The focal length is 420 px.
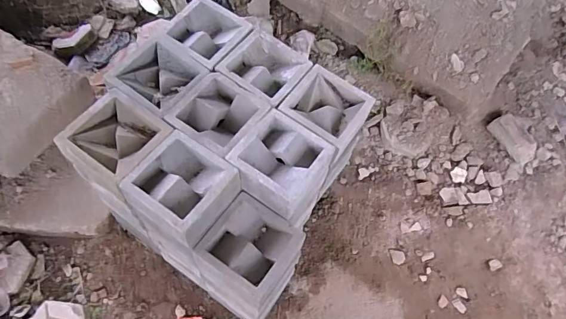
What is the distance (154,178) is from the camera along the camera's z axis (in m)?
0.997

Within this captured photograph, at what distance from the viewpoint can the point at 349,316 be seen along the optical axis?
1389mm

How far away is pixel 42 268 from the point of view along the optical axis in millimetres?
1397

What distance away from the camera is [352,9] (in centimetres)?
162.5

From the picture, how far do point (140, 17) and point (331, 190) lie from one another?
3.802ft

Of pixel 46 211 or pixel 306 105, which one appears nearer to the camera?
pixel 306 105

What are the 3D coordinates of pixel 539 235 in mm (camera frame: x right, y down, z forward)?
(953, 281, 1555)

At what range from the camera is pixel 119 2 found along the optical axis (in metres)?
1.882

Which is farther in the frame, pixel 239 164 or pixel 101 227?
pixel 101 227

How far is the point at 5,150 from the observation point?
1335 millimetres

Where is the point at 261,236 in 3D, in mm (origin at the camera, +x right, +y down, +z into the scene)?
(-54, 195, 1063)

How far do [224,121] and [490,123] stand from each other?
114.1 cm

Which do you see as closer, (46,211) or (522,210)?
(46,211)

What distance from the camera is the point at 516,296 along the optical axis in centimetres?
146.4

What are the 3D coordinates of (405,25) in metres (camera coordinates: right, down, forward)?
(0.463, -0.505, 1.585)

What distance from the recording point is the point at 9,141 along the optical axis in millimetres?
1340

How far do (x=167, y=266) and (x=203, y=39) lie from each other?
0.770 m

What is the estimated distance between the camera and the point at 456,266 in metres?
1.508

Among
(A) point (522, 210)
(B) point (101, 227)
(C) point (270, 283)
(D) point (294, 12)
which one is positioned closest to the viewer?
(C) point (270, 283)

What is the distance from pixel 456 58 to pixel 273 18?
0.792 metres

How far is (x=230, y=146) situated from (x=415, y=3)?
102.9 centimetres

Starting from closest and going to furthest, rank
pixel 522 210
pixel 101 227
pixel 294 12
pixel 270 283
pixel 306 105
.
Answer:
1. pixel 270 283
2. pixel 306 105
3. pixel 101 227
4. pixel 522 210
5. pixel 294 12

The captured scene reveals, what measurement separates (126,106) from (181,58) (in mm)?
198
